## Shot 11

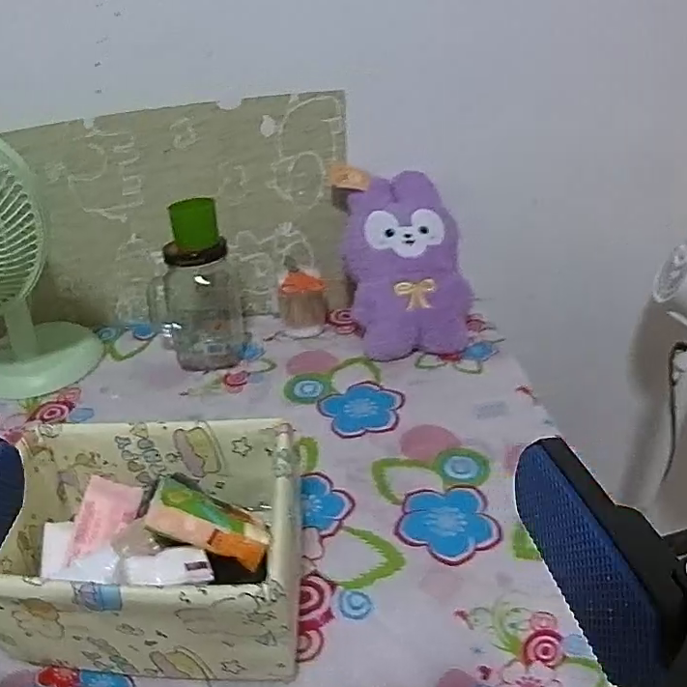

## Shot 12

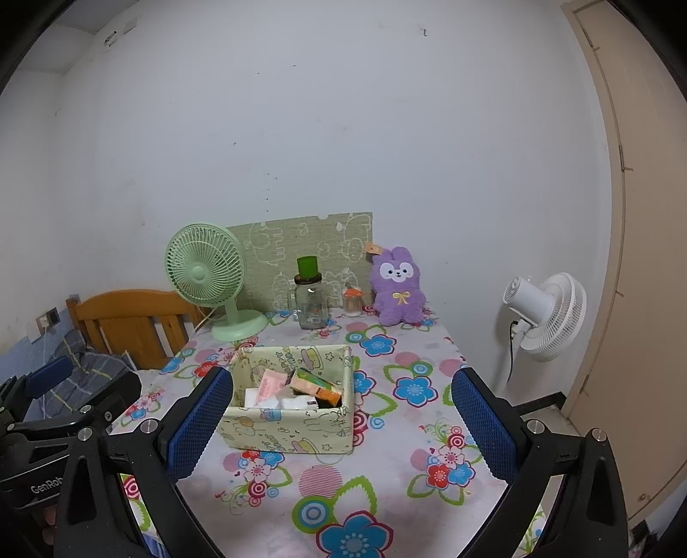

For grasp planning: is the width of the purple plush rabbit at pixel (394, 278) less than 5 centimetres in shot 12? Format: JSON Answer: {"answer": false}
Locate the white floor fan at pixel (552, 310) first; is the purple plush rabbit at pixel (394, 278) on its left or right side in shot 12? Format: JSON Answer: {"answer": "left"}
